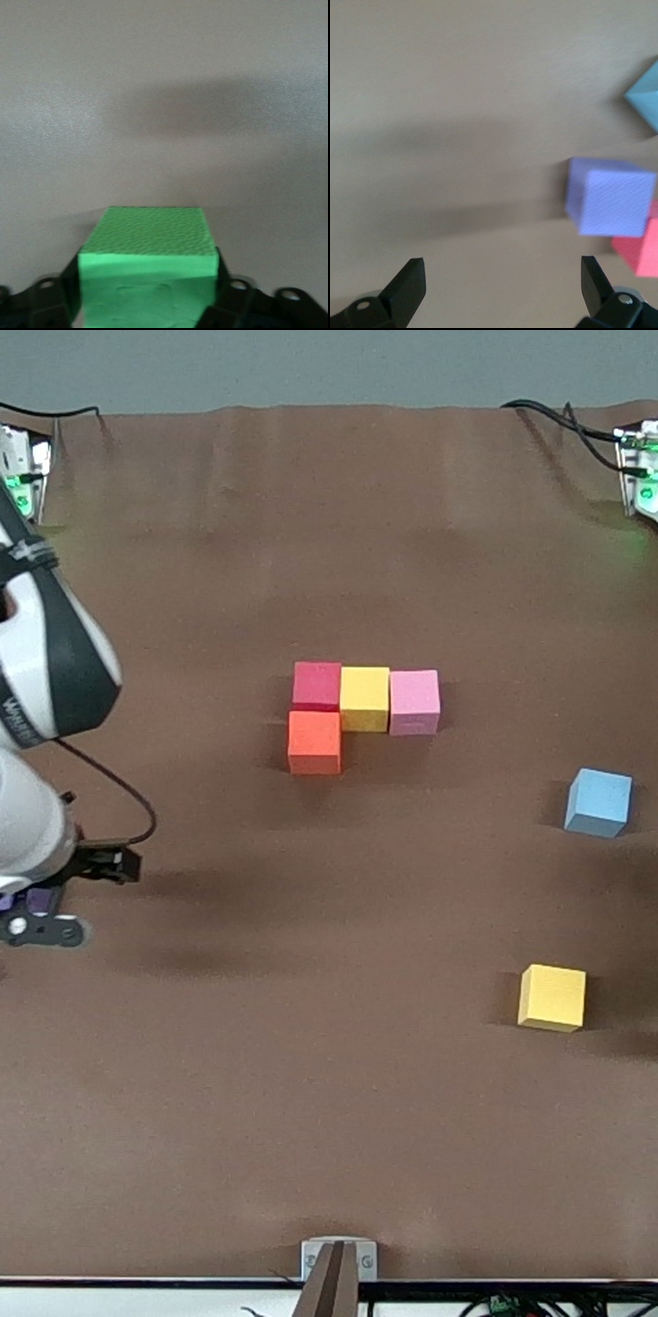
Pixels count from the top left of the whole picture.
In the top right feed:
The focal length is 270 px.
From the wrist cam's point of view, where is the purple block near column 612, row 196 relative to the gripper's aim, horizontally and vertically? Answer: Right by 9.2 centimetres; up by 2.4 centimetres
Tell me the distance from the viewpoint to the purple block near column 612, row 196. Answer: ~23.2 centimetres
